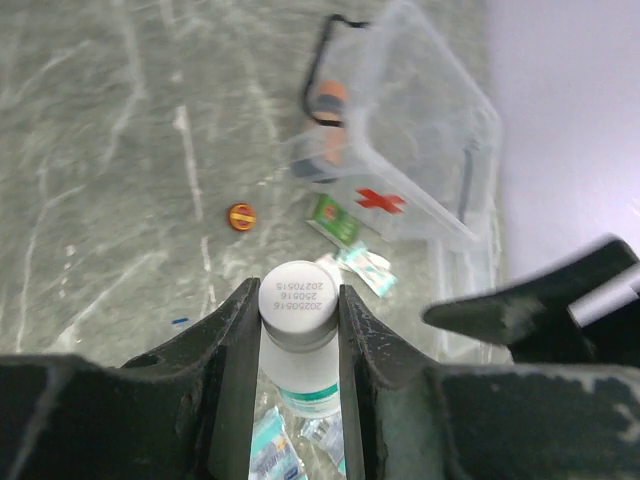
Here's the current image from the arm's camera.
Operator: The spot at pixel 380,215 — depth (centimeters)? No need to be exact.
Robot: The camera is 43 centimeters from the spot at pixel 380,215.
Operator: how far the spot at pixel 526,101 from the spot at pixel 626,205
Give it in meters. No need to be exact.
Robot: Around 0.25 meters.
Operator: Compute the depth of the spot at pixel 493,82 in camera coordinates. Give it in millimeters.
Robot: The spot at pixel 493,82 sits about 733 millimeters away.
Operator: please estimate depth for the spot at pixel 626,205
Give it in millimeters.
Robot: Estimated at 642 millimeters.
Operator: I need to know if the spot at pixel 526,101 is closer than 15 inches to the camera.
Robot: Nope.
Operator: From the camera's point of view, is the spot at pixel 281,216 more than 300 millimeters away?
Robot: Yep.
